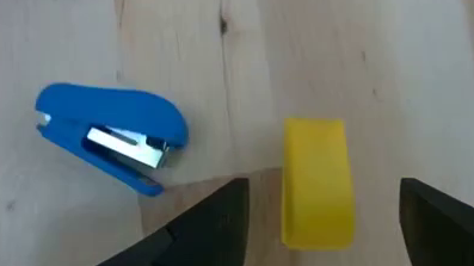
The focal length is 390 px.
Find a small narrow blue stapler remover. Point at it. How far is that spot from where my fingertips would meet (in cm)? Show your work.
Where the fingertips would meet: at (327, 194), depth ≈ 11.0 cm
Small narrow blue stapler remover: at (104, 122), depth ≈ 10.2 cm
Ahead = object depth − fingertip depth = 10.2 − 11.0 = -0.8 cm
Right of the fingertips ≈ -5.9 cm
Down from the fingertips ≈ -2.0 cm
Straight-line distance = √(ahead² + right² + down²) = √((-0.8)² + (-5.9)² + (-2.0)²) = 6.3 cm
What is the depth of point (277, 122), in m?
0.126
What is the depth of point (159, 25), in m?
0.124
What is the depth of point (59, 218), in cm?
11.2
